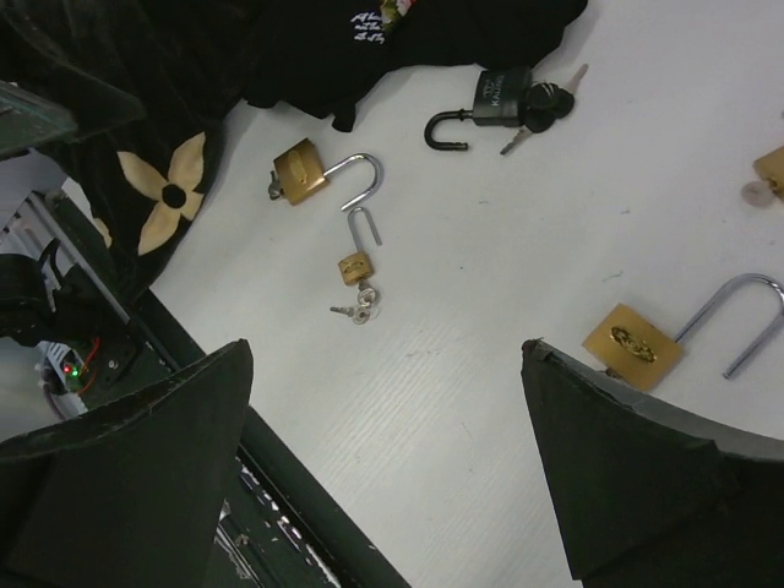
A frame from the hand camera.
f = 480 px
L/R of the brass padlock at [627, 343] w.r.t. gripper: right
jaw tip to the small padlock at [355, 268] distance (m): 0.337
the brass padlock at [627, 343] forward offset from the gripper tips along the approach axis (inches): 4.7
